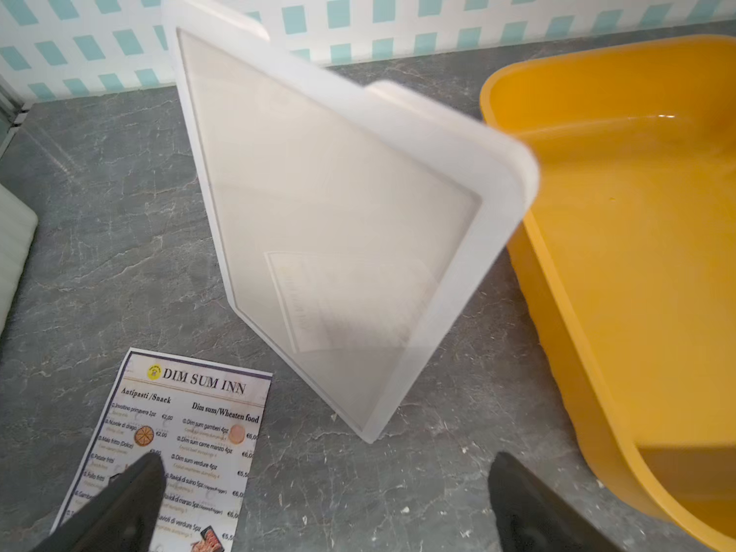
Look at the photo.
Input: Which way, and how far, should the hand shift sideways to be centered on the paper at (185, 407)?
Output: left by 11.4 cm
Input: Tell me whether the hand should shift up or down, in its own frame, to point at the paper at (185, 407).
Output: down
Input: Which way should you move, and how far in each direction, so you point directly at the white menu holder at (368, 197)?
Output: right by 1.6 cm, then up by 6.2 cm
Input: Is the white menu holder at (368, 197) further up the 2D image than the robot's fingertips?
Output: yes
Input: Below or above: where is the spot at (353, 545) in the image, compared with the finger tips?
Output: below
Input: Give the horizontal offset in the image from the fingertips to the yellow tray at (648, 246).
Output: right by 28.8 cm
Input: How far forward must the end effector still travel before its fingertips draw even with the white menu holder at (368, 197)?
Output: approx. 5.5 cm
